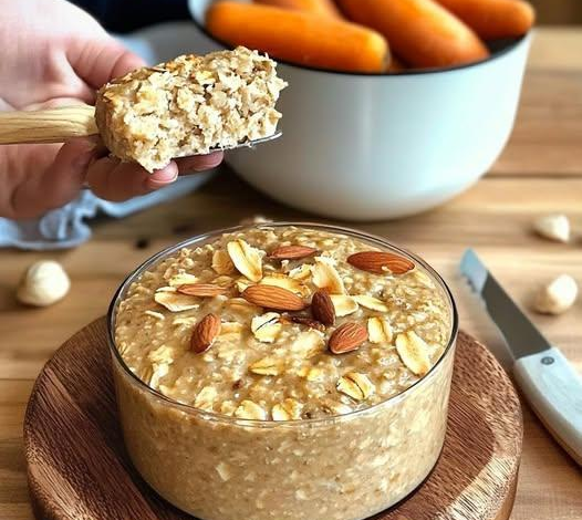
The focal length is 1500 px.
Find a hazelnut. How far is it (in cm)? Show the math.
Location: (43, 283)
Endpoints: (17, 298), (65, 272)
Apparent span = sqrt((65 - 17)^2 + (298 - 272)^2) = 55 px
True span ≈ 2.2 cm
Depth = focal length * true span / apparent span = 1500 * 2.2 / 55 = 60.0 cm
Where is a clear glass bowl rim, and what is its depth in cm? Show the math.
Location: (270, 225)
Endpoints: (107, 331), (456, 318)
Apparent span = sqrt((456 - 107)^2 + (331 - 318)^2) = 349 px
True span ≈ 12.0 cm
Depth = focal length * true span / apparent span = 1500 * 12.0 / 349 = 51.6 cm
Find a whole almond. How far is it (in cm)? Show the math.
Location: (380, 262)
Endpoints: (347, 259), (413, 266)
Apparent span = sqrt((413 - 347)^2 + (266 - 259)^2) = 66 px
True span ≈ 2.2 cm
Depth = focal length * true span / apparent span = 1500 * 2.2 / 66 = 50.0 cm
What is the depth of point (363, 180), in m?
0.623
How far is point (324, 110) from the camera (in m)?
0.606
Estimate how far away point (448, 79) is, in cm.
60.0
